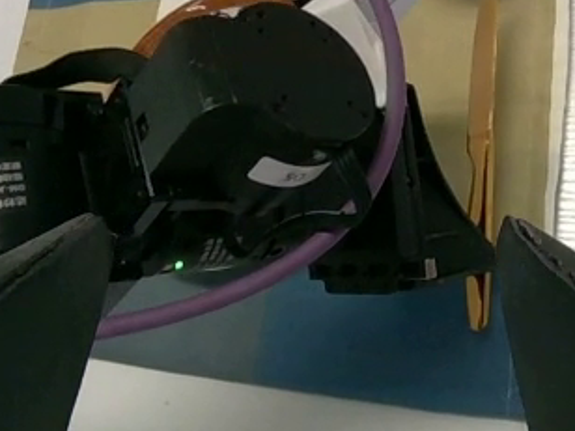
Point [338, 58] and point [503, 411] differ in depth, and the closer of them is point [338, 58].
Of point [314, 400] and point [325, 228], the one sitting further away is point [314, 400].
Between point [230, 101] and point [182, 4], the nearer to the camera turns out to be point [230, 101].
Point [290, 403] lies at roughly 47 cm from the camera.
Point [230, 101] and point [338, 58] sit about 5 cm from each other.
